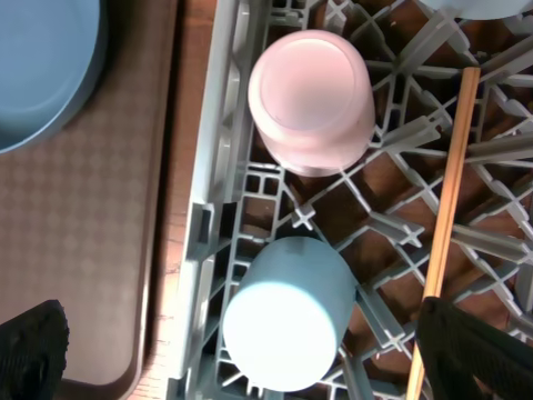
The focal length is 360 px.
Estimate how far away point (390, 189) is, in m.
0.264
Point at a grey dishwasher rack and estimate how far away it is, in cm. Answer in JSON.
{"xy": [213, 167], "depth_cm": 18.9}
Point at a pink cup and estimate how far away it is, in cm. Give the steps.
Pixel: (312, 95)
Edge pixels: (253, 117), (371, 89)
Apparent size = sqrt((371 - 253)**2 + (117 - 89)**2) = 121 px
Physical size ~ 5.7 cm
Depth = focal length * physical size / apparent size = 360 * 5.7 / 121 = 17.0 cm
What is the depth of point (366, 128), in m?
0.191
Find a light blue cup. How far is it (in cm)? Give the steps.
Pixel: (287, 317)
Edge pixels: (239, 289), (343, 341)
Apparent size = sqrt((343 - 239)**2 + (341 - 289)**2) = 116 px
Physical size ~ 5.7 cm
Depth = focal length * physical size / apparent size = 360 * 5.7 / 116 = 17.7 cm
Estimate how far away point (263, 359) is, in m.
0.181
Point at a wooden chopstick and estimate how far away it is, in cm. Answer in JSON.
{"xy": [448, 200], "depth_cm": 23.3}
